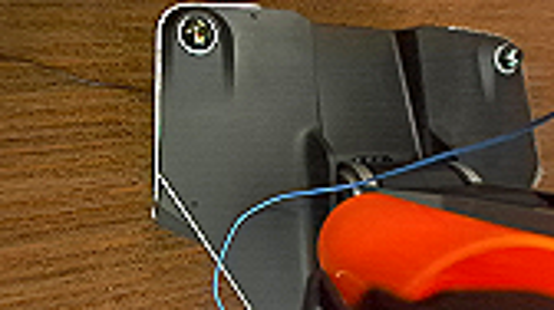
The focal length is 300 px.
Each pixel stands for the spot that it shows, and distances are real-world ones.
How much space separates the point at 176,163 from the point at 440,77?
0.45 metres

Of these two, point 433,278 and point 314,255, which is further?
point 314,255

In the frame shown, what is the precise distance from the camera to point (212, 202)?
39.0cm

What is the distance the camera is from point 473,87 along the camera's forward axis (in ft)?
1.73

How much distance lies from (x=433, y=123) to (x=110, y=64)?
0.57 meters

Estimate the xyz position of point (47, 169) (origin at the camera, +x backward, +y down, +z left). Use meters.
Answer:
(-0.574, 0.028, 0.440)

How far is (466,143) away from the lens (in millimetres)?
507

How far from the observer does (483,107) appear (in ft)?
1.73

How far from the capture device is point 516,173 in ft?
1.73

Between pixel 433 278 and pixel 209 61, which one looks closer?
pixel 433 278

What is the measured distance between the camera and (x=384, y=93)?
1.705ft

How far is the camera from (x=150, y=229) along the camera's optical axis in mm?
562

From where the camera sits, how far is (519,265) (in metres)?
0.15

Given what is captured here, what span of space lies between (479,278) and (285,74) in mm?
353

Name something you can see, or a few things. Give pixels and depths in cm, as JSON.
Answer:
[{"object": "orange-red bowl", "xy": [430, 242], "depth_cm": 13.0}]

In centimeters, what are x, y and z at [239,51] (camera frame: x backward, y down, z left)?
(-43.5, -15.1, 5.5)

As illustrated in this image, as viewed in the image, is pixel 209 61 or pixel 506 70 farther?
pixel 506 70

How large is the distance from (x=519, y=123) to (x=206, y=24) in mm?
567
